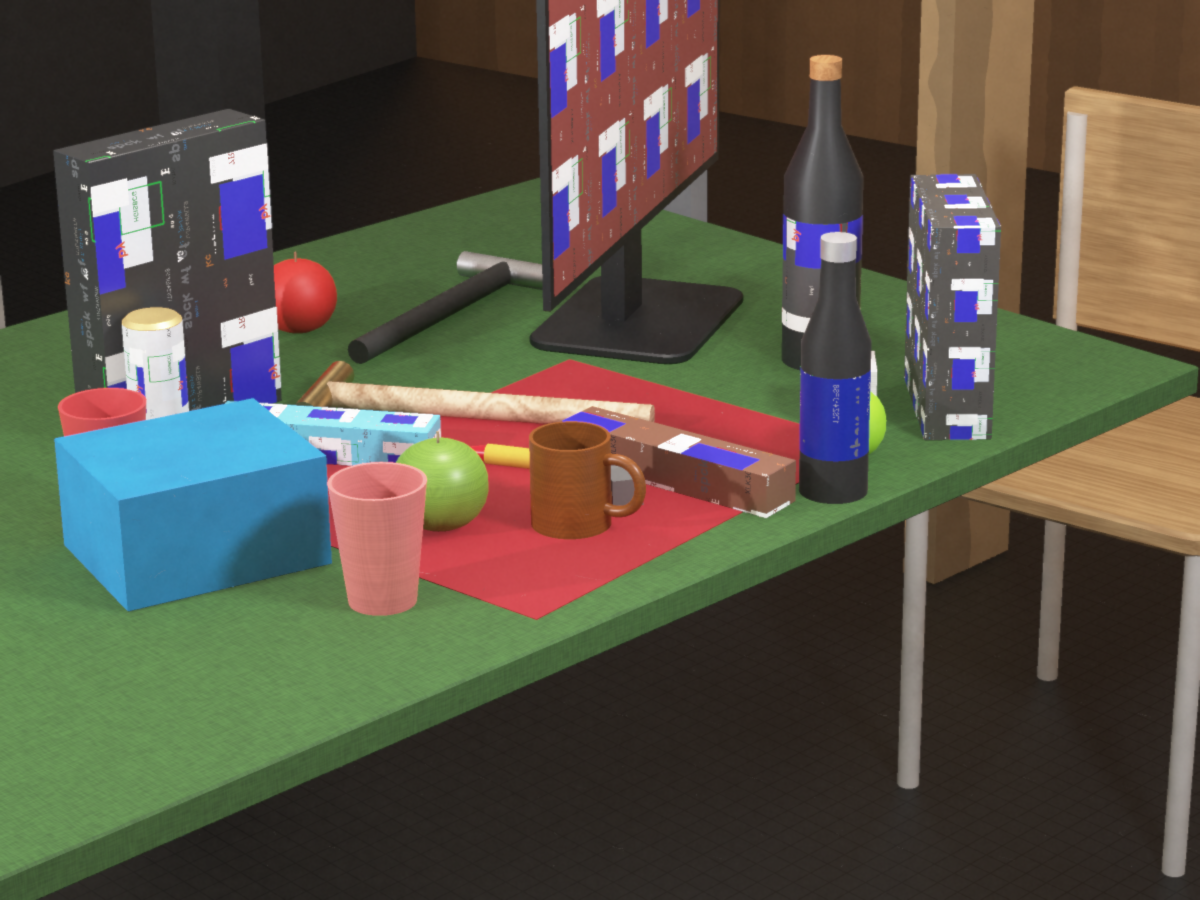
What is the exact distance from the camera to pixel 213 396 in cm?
256.8

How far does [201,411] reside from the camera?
2.335 meters

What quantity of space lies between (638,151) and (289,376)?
0.411m

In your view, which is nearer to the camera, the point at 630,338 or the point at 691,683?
the point at 630,338

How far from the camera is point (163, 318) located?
8.029 feet

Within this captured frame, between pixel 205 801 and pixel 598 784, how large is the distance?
1.737 m

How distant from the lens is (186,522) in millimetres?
2199

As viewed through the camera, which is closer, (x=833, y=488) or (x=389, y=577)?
(x=389, y=577)

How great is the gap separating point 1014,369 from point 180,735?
101.8cm

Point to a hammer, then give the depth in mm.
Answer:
(449, 301), 2826 mm

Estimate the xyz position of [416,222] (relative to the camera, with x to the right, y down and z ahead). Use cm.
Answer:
(-20.9, -25.9, 314.4)

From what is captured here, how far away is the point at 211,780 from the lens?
194.5 centimetres

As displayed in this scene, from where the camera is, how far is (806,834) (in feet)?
11.523

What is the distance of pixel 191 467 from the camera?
2221 mm

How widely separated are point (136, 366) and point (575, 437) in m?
0.405

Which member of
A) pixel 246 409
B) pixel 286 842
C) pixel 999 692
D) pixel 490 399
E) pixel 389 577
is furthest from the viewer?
pixel 999 692

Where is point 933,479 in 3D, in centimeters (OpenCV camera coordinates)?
(29.4, 2.6, 243.4)

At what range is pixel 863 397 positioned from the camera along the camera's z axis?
2.357 metres

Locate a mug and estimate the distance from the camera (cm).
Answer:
(576, 480), 229.9 cm
